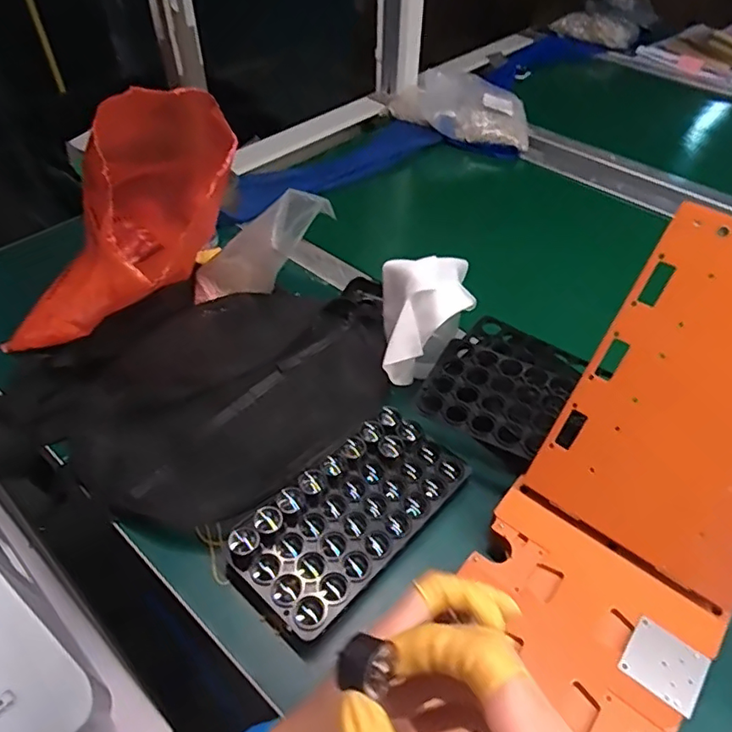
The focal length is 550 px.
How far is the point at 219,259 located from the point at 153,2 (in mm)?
278

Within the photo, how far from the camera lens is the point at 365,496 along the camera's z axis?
454mm

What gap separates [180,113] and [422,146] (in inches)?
19.73

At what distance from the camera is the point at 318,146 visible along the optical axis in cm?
95.5

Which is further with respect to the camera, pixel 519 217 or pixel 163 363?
pixel 519 217

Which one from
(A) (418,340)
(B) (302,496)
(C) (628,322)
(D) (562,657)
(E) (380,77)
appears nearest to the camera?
(D) (562,657)

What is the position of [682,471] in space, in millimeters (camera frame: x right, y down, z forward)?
(222, 74, 380)

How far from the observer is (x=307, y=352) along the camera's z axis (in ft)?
1.768

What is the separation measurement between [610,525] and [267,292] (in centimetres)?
39.8

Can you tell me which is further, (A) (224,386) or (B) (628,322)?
(A) (224,386)

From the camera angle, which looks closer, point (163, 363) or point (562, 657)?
point (562, 657)

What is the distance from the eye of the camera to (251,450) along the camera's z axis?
47.6cm

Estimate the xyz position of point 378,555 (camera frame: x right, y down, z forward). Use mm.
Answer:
(9, 146, 419)

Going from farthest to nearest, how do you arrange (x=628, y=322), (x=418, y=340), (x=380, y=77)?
(x=380, y=77)
(x=418, y=340)
(x=628, y=322)

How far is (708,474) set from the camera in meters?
0.371

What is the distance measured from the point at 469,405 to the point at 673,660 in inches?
9.10

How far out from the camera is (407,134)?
0.953 m

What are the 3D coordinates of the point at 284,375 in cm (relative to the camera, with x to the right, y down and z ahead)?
(-7.6, 1.0, 51.6)

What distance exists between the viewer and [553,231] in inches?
35.95

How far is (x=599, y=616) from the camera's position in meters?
0.375

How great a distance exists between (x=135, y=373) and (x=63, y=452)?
95 mm

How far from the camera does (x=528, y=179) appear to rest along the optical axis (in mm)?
912

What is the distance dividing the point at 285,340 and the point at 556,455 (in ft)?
0.926
